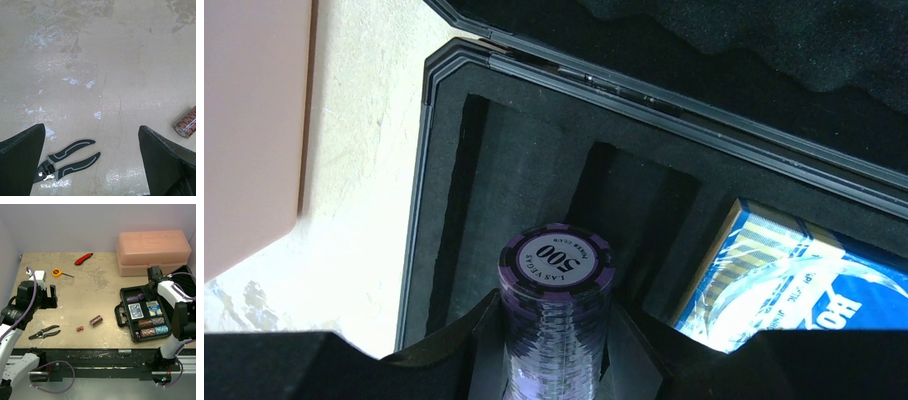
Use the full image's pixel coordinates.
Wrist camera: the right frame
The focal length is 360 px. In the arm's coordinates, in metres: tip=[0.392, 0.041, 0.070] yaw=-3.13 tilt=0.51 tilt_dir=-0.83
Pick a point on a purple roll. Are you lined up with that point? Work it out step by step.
Purple roll: pixel (559, 261)
Spot straight below the gripper: (563, 283)
Offset right in the picture ≈ 0.009 m
Offset up in the picture ≈ 0.028 m
Picture right, in the arm's axes = (cos(yaw), sin(yaw)) = (cos(-3.13), sin(-3.13)) = (-1.000, -0.012)
Picture up, in the arm's axes = (-sin(yaw), cos(yaw)) = (0.012, -1.000)
Move = offset right · picture right + offset up · picture up = 0.009 · (-1.000, -0.012) + 0.028 · (0.012, -1.000) = (-0.009, -0.028) m
Target = tip + move = (0.392, 0.041) + (-0.009, -0.028) = (0.383, 0.013) m
Length of the move = √((-0.009)² + (-0.028)²) = 0.029 m
Lined up (within 0.02 m)? 0.029 ≥ 0.02, so no
